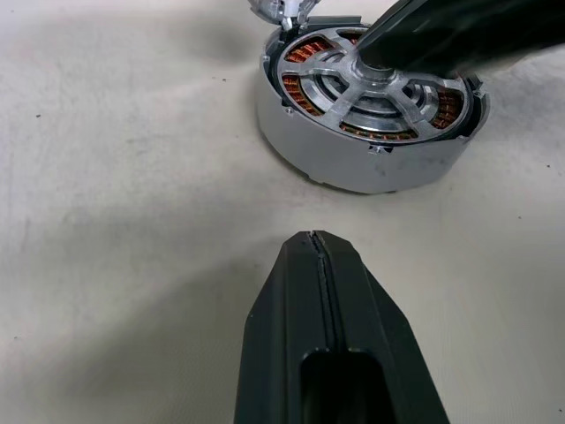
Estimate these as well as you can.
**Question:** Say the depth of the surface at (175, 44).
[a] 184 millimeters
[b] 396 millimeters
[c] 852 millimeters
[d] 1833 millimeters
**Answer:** a

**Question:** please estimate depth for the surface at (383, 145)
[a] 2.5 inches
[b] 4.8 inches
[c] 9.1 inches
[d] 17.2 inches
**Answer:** b

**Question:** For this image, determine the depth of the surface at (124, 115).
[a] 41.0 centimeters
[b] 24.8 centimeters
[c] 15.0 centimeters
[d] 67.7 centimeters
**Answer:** c

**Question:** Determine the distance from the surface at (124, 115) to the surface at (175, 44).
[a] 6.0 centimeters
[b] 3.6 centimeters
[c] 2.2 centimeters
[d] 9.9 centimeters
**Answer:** a

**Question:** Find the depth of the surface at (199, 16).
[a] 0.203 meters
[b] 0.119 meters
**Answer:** a

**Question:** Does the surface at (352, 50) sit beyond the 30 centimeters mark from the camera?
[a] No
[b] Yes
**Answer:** a

